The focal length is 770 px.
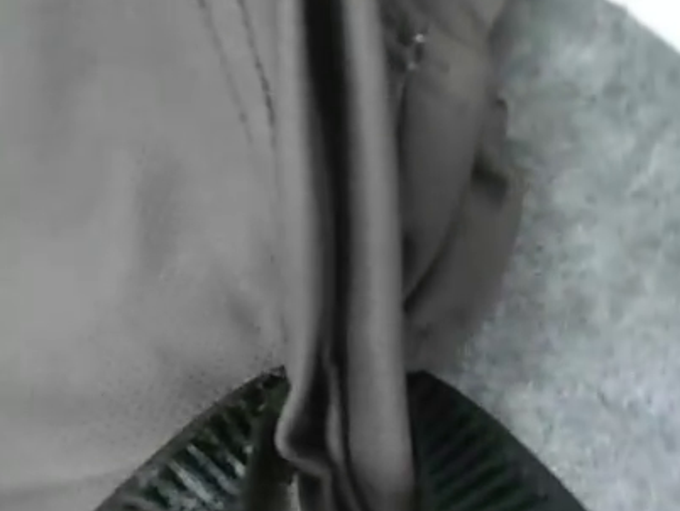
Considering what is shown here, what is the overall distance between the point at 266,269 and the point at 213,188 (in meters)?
0.015

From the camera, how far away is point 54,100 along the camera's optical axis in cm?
12.6

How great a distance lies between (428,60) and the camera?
0.109 metres

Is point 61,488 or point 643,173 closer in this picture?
point 643,173

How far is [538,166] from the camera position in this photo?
0.114 metres

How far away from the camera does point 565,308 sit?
0.119 metres

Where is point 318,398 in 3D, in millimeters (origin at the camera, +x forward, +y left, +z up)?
(119, 3, -22)

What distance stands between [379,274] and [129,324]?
1.81 inches

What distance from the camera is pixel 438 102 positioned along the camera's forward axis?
4.31 inches

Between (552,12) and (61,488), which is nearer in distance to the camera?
(552,12)

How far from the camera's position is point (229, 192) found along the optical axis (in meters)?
0.125

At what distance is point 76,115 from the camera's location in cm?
12.7

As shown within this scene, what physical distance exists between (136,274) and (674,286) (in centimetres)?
8.6

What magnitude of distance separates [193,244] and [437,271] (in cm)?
4.0

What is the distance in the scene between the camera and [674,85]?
0.107 metres

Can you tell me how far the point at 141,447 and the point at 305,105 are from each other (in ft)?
0.222

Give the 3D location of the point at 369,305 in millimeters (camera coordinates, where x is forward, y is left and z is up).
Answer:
(115, -4, -7)

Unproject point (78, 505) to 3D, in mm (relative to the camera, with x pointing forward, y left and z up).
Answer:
(142, 47, -45)

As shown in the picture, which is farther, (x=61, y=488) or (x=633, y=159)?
(x=61, y=488)

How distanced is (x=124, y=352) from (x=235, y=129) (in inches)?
1.70

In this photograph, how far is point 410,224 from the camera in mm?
115
